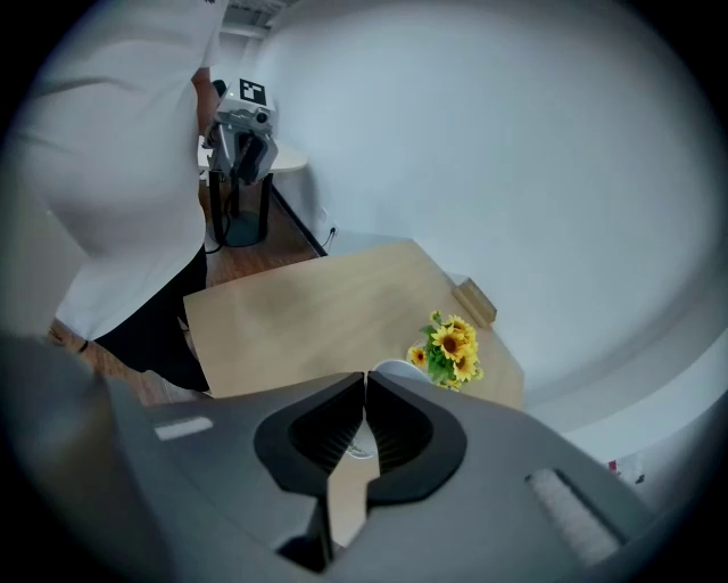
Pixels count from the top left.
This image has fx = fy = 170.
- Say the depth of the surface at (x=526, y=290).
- Roughly 609 mm from the viewpoint.
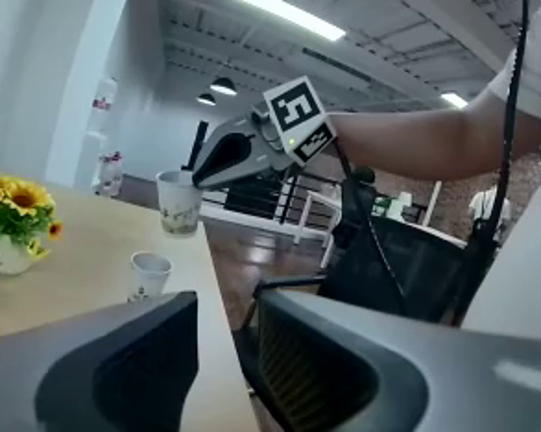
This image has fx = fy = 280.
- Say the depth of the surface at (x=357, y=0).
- Roughly 2244 mm from the viewpoint.
